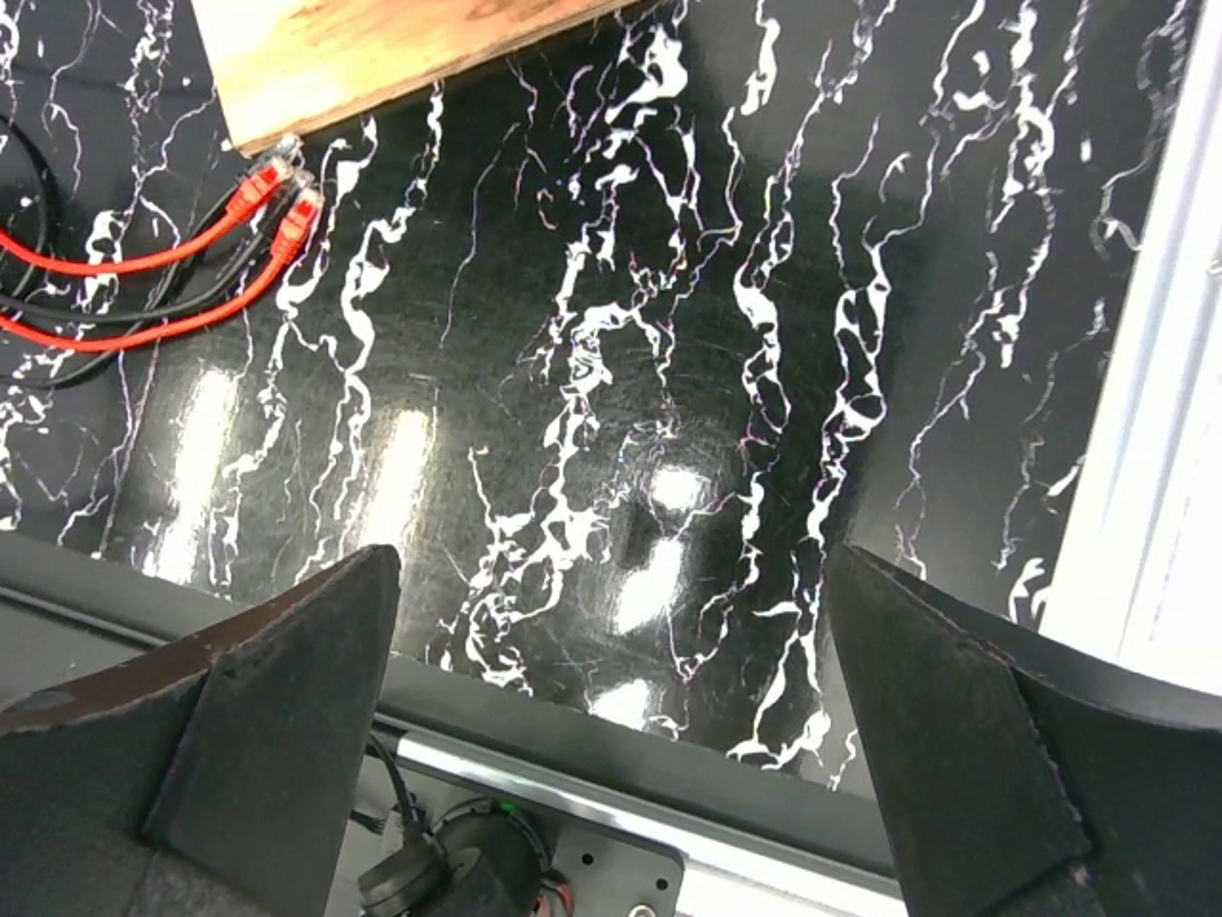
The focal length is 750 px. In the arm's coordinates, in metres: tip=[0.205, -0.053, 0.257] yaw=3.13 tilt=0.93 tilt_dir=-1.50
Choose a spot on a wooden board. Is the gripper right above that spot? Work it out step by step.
Wooden board: at (298, 65)
Spot straight below the gripper: (666, 529)
Offset right in the picture: about -0.206 m
Offset up in the picture: about 0.264 m
Picture right, in the arm's axes = (cos(yaw), sin(yaw)) = (cos(3.13), sin(3.13)) = (-1.000, 0.012)
Picture up, in the arm's axes = (-sin(yaw), cos(yaw)) = (-0.012, -1.000)
Move = offset right * picture right + offset up * picture up = -0.206 * (-1.000, 0.012) + 0.264 * (-0.012, -1.000) = (0.203, -0.266) m
Target = tip + move = (0.205, -0.053) + (0.203, -0.266) = (0.408, -0.319) m
Length of the move = sqrt(0.203^2 + (-0.266)^2) = 0.335 m
Lined up (within 0.02 m)? 0.335 >= 0.02, so no
